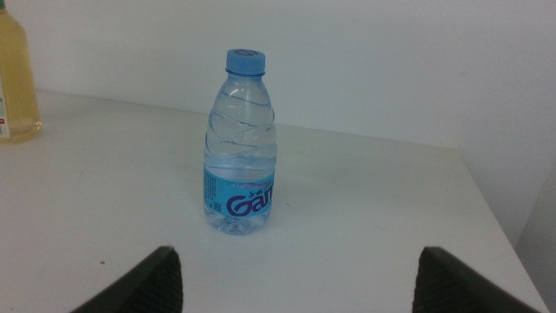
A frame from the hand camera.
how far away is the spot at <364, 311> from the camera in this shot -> 0.344 m
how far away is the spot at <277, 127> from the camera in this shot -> 0.660 m
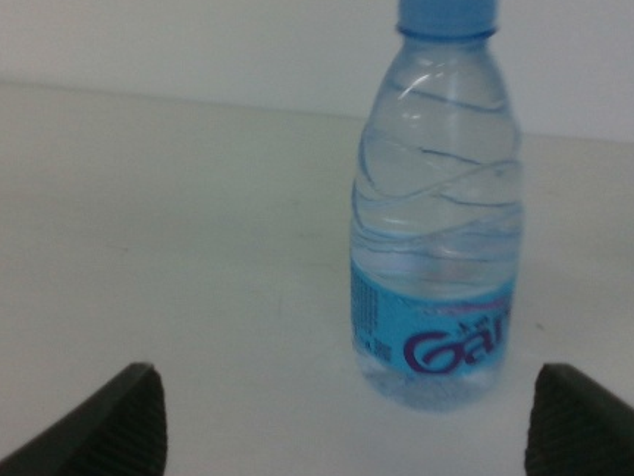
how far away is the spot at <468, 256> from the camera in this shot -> 0.238 m
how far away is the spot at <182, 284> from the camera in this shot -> 0.365 m
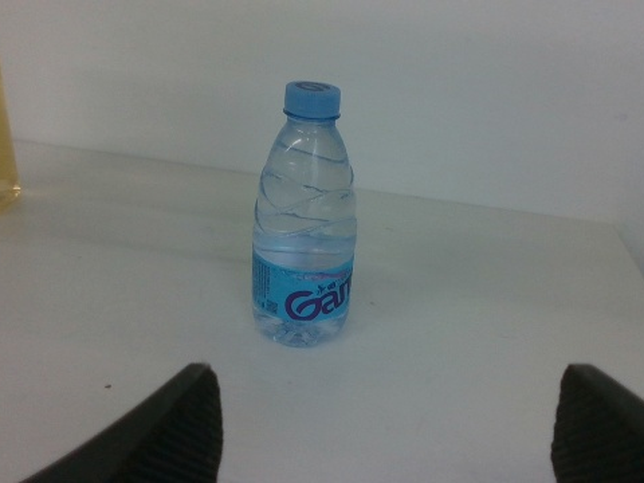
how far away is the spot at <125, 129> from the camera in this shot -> 0.681 m
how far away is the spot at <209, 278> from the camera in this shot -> 0.485 m
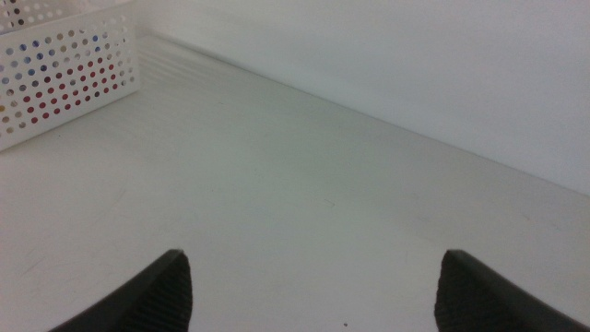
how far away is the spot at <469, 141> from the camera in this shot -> 0.605 m
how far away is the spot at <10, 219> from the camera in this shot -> 0.465 m
